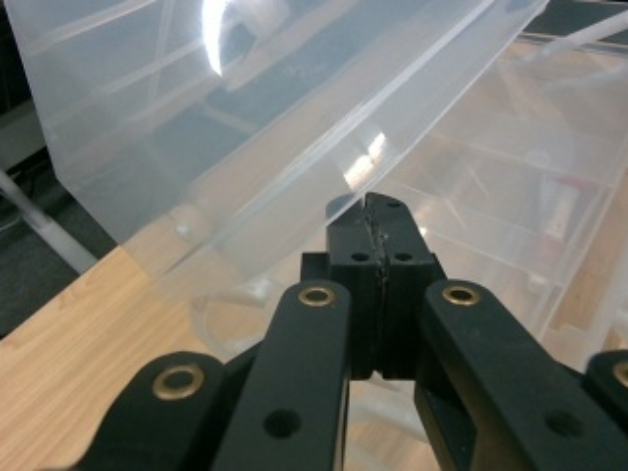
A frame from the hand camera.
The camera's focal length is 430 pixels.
Operator: Between the surface at 95,411 and the surface at 422,403, how far is it, in inches? Digits only.
Robot: 12.1
Operator: Determine the distance from the surface at 112,369 to the surface at 44,273. [inches] Digits only.
Robot: 50.6
Operator: Estimate the camera's range to the surface at 2,48. [inches] Digits only.
Robot: 59.6
Operator: depth from camera for the surface at 422,403
[inches] Digits only.
Robot: 3.2
Operator: Quick one: the surface at 44,273 or the surface at 523,352, which is farther out from the camera?
Robot: surface at 44,273
Operator: The surface at 95,411 is it farther from camera than the surface at 434,309?
Robot: Yes.
